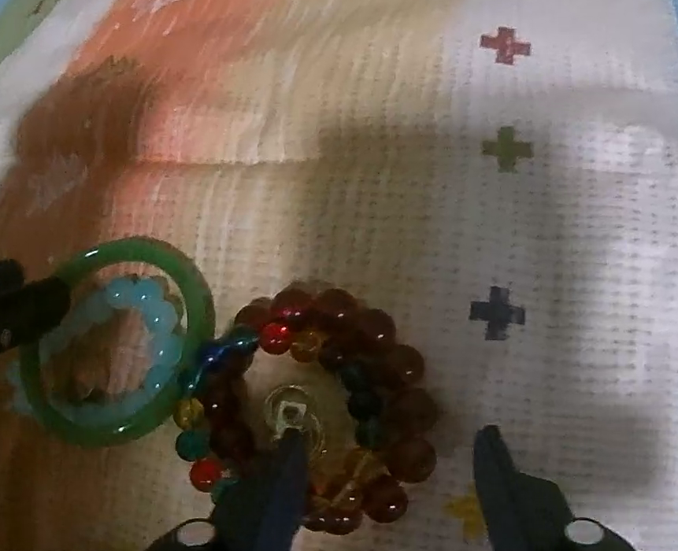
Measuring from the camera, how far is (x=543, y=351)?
125mm

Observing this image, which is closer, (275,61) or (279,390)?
(279,390)

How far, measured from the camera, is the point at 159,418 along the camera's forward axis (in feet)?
0.47

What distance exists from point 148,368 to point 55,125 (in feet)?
0.47

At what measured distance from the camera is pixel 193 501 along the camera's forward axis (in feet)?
0.43

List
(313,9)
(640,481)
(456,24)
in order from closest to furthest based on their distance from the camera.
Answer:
(640,481) → (456,24) → (313,9)

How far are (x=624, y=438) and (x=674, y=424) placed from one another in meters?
0.02

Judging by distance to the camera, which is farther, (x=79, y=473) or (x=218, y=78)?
(x=218, y=78)

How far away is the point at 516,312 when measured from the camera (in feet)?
0.43

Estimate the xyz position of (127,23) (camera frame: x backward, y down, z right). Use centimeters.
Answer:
(-23.1, -14.5, -12.4)

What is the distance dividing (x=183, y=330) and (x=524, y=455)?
11.2 cm

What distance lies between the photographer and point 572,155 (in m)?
0.14

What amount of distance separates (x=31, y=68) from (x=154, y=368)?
226 mm

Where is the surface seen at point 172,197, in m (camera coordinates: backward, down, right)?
(-0.173, -0.030, -0.062)

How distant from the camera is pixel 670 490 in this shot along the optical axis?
10.1 cm

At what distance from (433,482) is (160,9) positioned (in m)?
0.27

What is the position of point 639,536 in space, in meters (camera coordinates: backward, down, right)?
(-0.099, 0.070, 0.081)

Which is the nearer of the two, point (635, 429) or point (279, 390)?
point (635, 429)

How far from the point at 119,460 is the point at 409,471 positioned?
9.5cm

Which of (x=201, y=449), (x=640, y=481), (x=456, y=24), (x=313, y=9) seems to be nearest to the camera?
(x=640, y=481)

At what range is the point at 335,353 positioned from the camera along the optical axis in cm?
13.9

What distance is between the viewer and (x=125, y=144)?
0.19 m

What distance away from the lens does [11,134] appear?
211 millimetres
